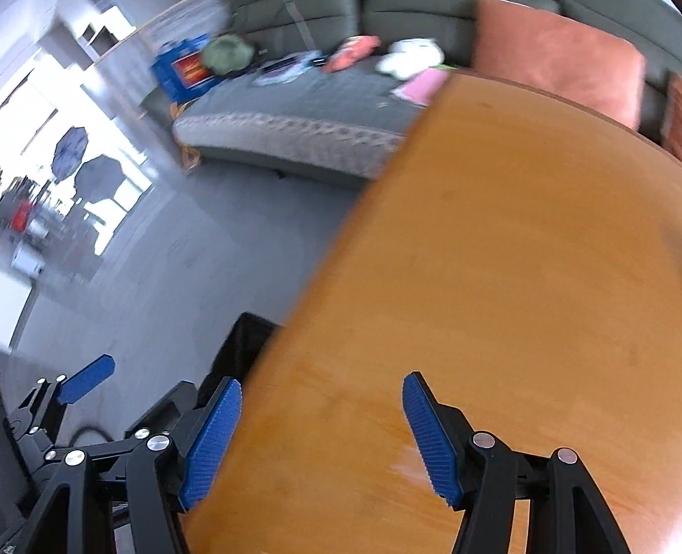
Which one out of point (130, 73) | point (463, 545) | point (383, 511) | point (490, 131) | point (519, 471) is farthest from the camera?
point (130, 73)

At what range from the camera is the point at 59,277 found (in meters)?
1.85

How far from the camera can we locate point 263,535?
0.17 m

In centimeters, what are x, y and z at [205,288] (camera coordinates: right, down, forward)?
(-57.8, 4.3, 121.6)

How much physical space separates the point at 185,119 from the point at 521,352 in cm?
153.9

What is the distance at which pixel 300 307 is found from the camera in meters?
0.25

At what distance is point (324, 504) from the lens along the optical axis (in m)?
0.17

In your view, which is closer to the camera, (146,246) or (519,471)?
(519,471)

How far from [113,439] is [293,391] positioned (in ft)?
4.66

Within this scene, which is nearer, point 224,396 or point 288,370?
point 224,396

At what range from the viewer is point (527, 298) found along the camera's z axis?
20.7 centimetres

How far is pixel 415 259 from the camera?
24.6cm

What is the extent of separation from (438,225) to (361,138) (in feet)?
1.95

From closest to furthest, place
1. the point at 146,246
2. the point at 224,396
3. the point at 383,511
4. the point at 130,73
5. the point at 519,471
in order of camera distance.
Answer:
the point at 519,471 → the point at 224,396 → the point at 383,511 → the point at 130,73 → the point at 146,246

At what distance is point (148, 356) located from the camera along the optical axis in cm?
113.6

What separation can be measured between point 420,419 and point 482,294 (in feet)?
0.50

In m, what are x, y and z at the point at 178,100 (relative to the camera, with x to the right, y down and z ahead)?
(-0.812, -0.932, 1.228)

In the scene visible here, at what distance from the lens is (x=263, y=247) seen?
1.23 m

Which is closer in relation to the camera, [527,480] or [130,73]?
[527,480]

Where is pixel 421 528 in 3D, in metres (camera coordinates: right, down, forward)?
(0.059, 0.167, 0.150)

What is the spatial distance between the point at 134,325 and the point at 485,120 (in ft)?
5.17

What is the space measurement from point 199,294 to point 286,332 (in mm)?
1118

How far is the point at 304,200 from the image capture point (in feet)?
4.21
